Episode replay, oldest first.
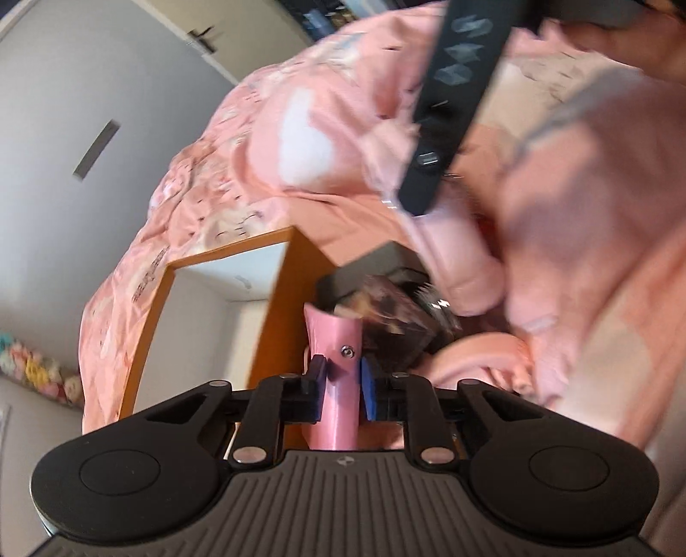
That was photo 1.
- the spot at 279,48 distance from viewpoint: 6 ft
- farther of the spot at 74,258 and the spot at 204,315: The spot at 74,258
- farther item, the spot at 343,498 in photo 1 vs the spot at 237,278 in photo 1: The spot at 237,278 in photo 1
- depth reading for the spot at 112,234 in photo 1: 5 ft
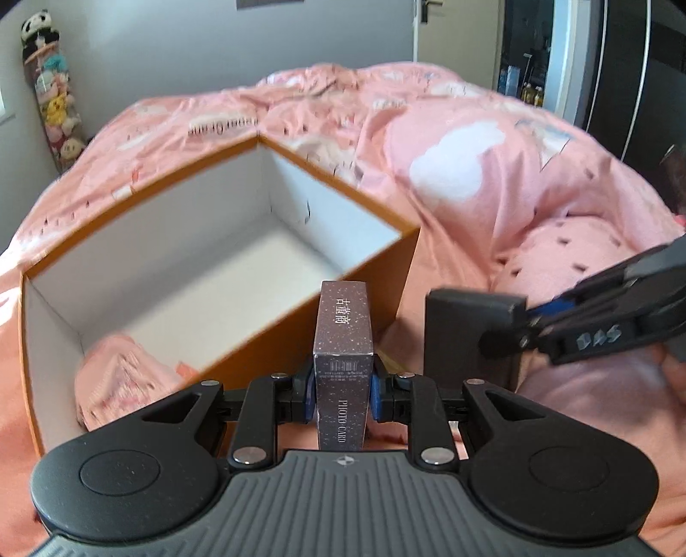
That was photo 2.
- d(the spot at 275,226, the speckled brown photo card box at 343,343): 1 ft
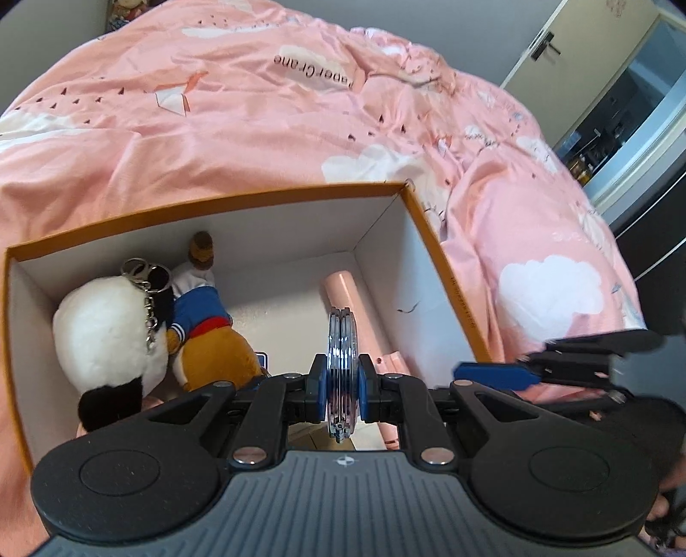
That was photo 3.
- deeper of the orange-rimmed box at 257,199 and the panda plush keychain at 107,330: The orange-rimmed box
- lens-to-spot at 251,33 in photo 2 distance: 5 ft
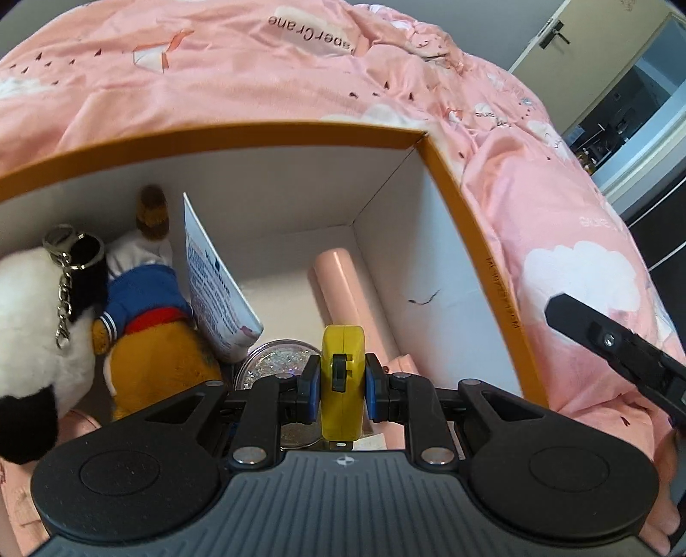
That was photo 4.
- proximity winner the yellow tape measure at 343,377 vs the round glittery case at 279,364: The yellow tape measure
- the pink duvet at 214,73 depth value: 1 ft
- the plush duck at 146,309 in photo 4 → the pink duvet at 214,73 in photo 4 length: 1 ft
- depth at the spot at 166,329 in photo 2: 1 ft
